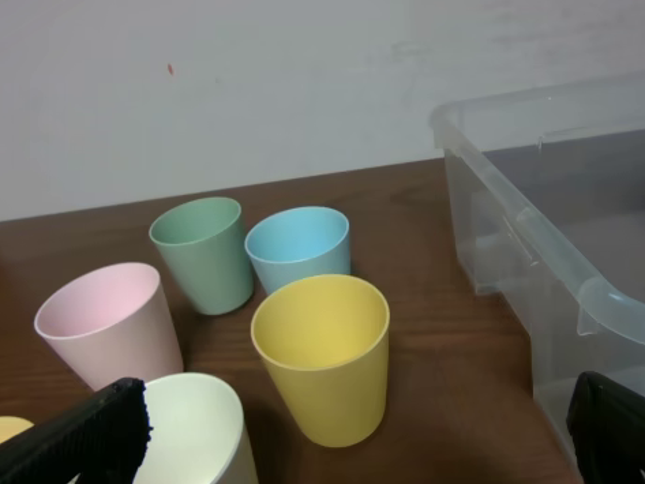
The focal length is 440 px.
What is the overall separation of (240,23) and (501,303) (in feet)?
1.35

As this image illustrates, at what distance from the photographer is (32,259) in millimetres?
544

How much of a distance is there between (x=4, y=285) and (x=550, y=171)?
571mm

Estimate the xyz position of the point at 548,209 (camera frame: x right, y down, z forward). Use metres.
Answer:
(0.208, -0.030, 0.393)

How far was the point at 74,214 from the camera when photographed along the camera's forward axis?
2.089ft

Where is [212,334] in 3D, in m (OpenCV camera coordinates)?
(-0.092, 0.077, 0.375)

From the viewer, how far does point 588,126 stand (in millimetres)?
357

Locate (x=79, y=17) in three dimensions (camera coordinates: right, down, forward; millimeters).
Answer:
(-274, -255, 514)

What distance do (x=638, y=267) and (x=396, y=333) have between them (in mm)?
206

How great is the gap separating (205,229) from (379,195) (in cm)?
22.2

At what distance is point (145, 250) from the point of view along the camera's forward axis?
1.694ft

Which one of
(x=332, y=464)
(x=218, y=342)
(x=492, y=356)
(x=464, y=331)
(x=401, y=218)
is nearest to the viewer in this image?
(x=332, y=464)

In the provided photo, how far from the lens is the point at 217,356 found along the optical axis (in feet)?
1.16

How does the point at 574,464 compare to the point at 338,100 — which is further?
the point at 338,100

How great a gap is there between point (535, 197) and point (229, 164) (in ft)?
1.27

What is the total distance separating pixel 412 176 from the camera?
56.2 cm

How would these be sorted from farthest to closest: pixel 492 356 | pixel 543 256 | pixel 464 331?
pixel 464 331, pixel 492 356, pixel 543 256

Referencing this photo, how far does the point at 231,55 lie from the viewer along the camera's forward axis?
1.727 feet

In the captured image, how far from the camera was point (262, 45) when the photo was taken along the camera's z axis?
1.702ft

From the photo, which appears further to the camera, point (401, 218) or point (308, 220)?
point (401, 218)

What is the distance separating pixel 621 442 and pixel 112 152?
0.64 m

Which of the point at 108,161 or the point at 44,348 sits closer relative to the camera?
the point at 44,348

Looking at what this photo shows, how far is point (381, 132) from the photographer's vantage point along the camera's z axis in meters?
0.57
